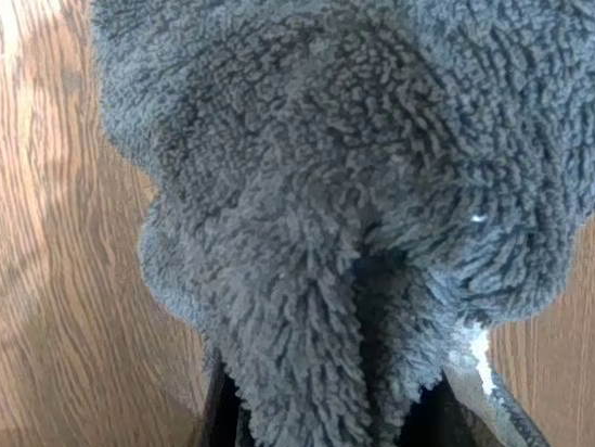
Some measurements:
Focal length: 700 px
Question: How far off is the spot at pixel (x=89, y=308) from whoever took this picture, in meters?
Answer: Close to 0.486 m.

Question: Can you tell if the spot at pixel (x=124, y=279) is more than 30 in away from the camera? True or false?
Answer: False

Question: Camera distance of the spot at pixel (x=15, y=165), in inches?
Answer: Close to 17.8 in.

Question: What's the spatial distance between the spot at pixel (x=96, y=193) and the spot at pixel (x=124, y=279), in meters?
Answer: I'd say 0.064 m.

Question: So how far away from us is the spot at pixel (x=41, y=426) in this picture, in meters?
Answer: The spot at pixel (x=41, y=426) sits about 0.515 m away.

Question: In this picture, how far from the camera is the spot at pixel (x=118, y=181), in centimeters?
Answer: Estimated at 45.8 cm.

